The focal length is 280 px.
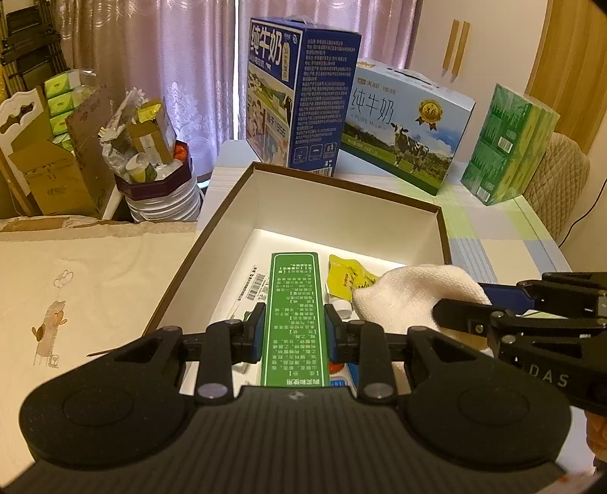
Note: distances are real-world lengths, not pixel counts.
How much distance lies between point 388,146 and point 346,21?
957mm

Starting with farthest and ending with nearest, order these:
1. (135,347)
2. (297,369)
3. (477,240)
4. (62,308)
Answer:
(62,308)
(477,240)
(297,369)
(135,347)

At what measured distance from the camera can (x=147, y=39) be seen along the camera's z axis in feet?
3.209

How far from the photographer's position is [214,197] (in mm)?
464

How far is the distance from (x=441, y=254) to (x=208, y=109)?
1.401m

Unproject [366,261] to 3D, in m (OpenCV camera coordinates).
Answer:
(0.101, 0.029, 0.400)

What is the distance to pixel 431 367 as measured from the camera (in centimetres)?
6.6

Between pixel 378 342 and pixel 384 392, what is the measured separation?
0.028m

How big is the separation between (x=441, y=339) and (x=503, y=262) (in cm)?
48.6

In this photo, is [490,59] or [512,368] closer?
[512,368]

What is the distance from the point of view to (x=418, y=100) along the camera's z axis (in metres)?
0.440

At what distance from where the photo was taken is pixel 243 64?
112.5 cm

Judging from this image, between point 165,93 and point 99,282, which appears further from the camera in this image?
point 165,93

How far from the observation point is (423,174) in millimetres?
523

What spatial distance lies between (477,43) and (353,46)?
723 millimetres

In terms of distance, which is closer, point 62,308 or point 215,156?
point 62,308

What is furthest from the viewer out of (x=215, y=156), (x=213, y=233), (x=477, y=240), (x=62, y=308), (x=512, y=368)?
(x=215, y=156)

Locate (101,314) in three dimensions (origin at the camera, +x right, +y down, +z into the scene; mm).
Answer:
(-490, 184, 570)

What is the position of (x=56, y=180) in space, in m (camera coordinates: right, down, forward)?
(-0.798, -0.203, 0.671)

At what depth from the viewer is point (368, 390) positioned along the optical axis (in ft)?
0.197

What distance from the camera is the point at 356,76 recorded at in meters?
0.484

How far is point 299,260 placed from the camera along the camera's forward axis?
0.165 meters

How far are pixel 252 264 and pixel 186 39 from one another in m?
1.274
